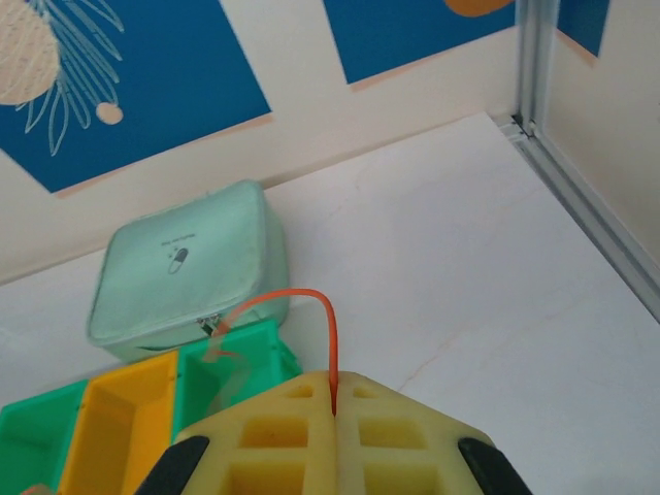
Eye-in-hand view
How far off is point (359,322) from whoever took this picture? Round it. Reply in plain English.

The camera sees point (359,322) at a depth of 20 inches.

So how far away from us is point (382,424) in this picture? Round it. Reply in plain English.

Point (382,424) lies at roughly 3 inches from the camera.

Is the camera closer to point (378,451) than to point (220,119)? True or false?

True

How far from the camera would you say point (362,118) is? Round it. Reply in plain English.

Point (362,118) lies at roughly 26 inches from the camera.

